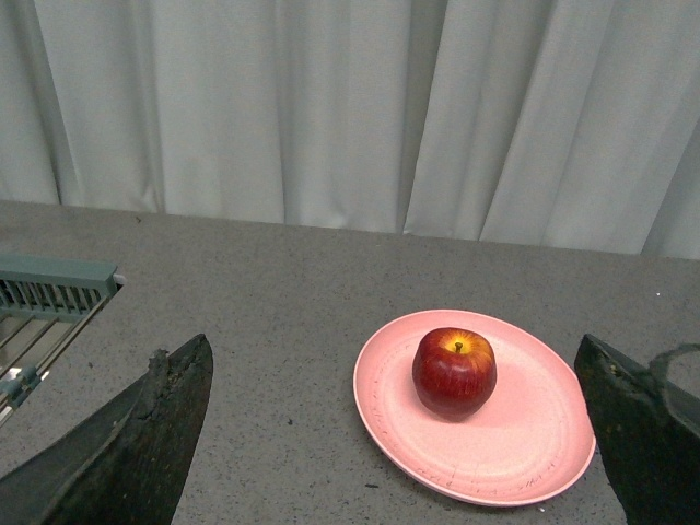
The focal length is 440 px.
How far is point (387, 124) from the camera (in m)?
0.632
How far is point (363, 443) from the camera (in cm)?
39.5
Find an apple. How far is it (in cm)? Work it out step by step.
Pixel: (454, 371)
Edge pixels: (455, 327), (455, 418)
Span in the image = 418 - 327 = 91 px
True span ~ 8.3 cm
Depth = focal length * true span / span in the image = 440 * 8.3 / 91 = 40.1 cm
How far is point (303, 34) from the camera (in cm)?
59.2
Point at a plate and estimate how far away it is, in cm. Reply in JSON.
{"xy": [536, 439], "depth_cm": 40.1}
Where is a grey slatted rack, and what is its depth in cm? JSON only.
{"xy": [44, 296], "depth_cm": 62.6}
